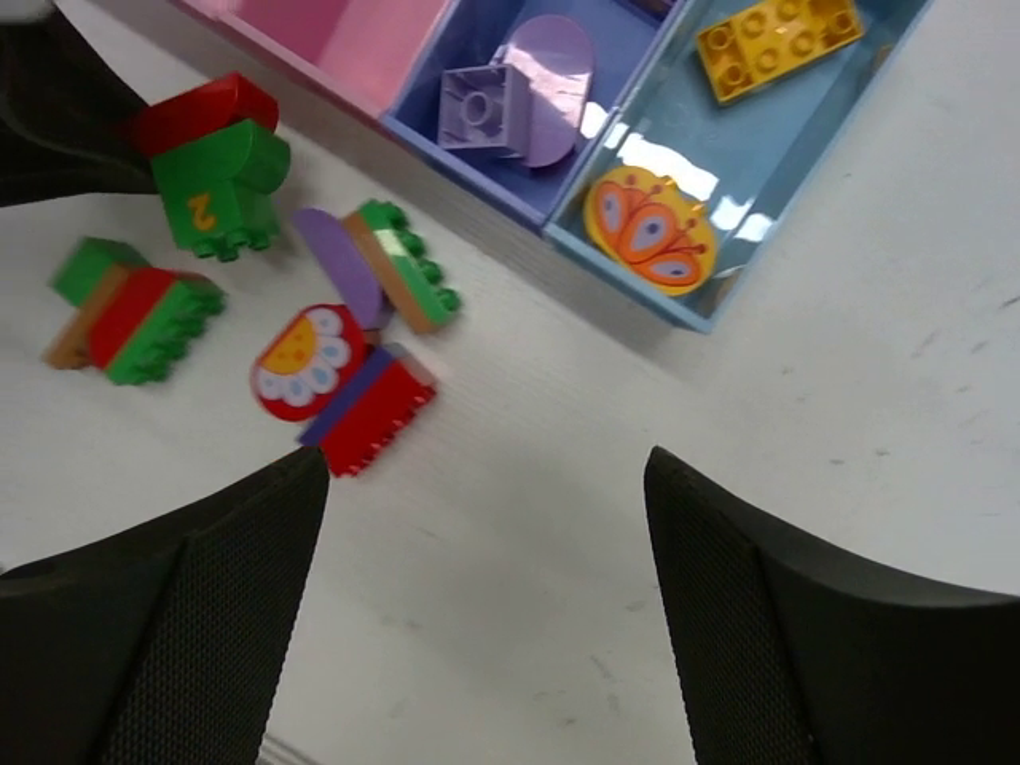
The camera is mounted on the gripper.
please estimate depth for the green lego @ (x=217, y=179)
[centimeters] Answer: 25.0 centimeters.
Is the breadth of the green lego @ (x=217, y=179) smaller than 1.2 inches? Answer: Nope.
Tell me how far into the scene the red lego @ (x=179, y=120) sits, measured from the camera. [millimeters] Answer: 251 millimeters.
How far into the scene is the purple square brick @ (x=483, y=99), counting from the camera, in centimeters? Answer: 25.8 centimeters.
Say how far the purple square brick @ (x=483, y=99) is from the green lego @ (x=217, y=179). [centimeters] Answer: 11.3 centimeters.
